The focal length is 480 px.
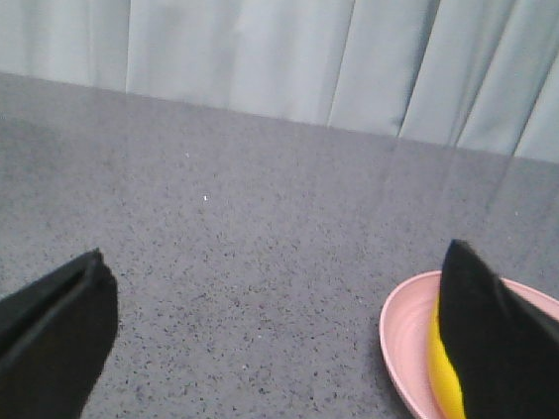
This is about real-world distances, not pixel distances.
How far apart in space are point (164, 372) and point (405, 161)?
47.5 cm

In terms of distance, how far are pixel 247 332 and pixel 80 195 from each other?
23.9 cm

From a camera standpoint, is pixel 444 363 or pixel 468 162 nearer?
pixel 444 363

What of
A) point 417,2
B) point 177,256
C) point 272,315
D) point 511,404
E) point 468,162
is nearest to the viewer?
point 511,404

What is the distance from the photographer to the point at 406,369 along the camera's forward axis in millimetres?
351

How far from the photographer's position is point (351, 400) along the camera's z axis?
334mm

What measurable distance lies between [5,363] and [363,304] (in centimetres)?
36.9

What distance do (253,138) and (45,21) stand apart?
0.358 metres

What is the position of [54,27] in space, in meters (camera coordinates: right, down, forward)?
(-0.334, -0.271, 0.723)

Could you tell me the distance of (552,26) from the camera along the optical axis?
26.84 inches

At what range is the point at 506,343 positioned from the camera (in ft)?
0.270

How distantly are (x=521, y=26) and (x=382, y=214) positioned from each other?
0.368 meters

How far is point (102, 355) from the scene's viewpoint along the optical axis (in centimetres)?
9.3

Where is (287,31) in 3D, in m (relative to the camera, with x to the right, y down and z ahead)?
(0.012, -0.263, 0.705)

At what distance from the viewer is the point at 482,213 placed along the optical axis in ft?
1.937

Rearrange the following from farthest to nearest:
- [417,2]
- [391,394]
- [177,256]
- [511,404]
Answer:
[417,2], [177,256], [391,394], [511,404]

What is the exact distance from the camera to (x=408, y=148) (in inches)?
29.17

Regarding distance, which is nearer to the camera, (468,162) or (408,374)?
(408,374)

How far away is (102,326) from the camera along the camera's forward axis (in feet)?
0.303

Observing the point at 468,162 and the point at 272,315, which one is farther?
the point at 468,162

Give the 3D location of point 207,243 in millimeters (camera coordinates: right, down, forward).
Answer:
(-67, 31, 460)

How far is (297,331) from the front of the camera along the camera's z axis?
38.1 cm
